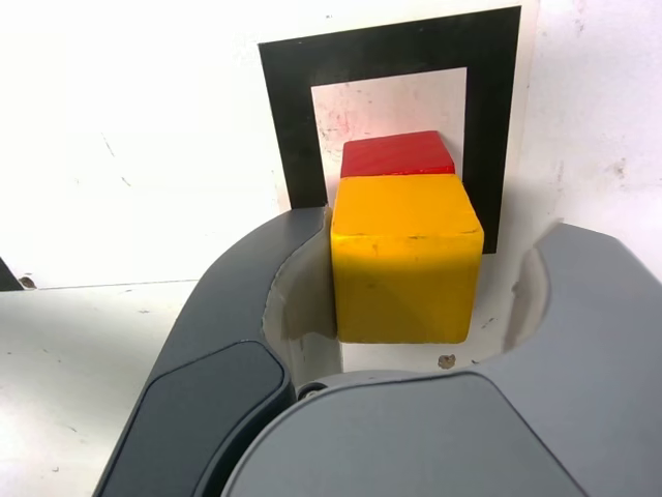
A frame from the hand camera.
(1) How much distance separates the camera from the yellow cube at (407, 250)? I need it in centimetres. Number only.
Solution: 10.6
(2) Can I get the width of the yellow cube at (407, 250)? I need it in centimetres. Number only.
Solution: 3.9
